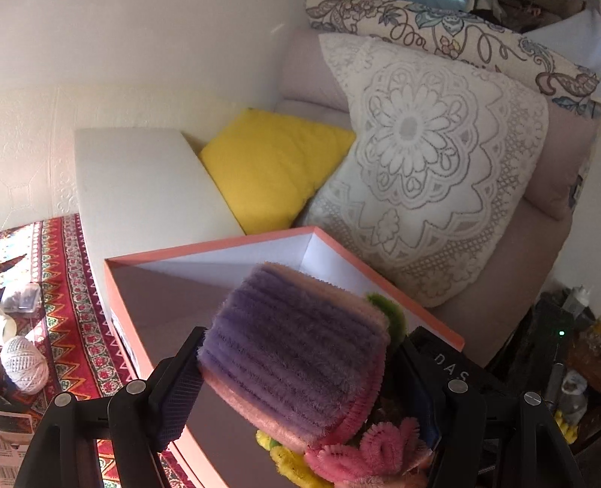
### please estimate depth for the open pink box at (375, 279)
38.1 centimetres

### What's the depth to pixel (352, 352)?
7.5 centimetres

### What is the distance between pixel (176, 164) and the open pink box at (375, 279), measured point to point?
50.4 centimetres

